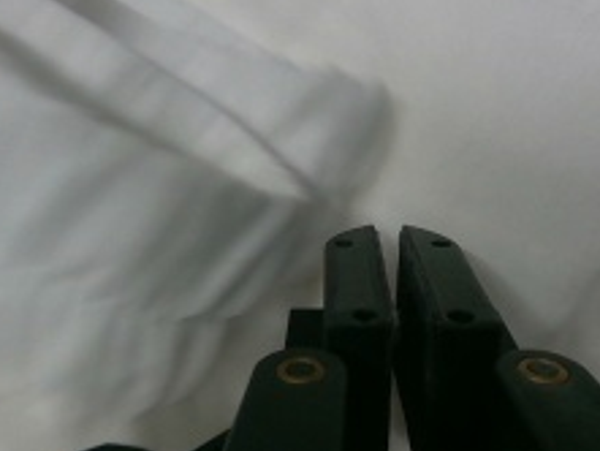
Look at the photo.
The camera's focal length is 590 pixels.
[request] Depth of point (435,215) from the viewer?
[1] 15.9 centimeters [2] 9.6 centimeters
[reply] 1
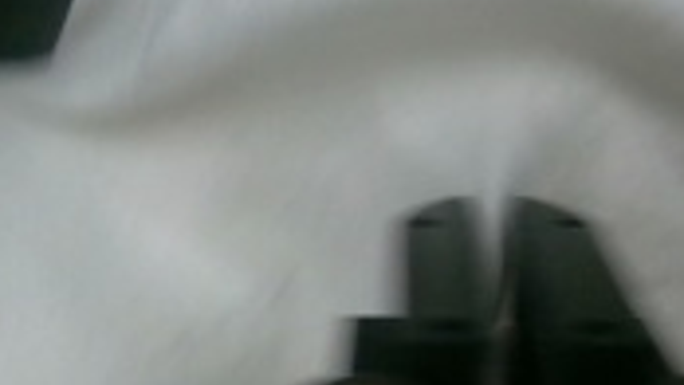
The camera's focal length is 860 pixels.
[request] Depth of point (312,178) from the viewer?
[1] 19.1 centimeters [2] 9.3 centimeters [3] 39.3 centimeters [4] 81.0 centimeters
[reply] 1
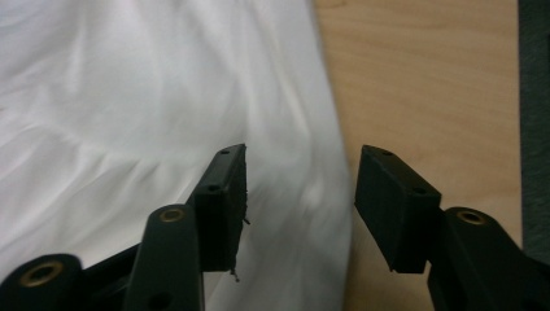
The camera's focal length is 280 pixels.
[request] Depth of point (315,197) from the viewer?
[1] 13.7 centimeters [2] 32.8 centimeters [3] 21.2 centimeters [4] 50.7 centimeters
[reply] 1
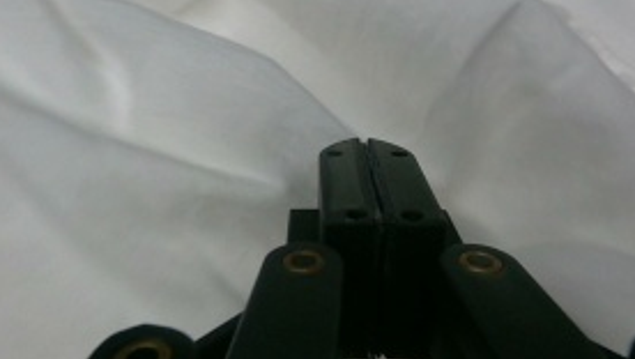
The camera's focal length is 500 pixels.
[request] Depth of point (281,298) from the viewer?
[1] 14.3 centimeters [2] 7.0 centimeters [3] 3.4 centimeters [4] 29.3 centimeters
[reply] 2
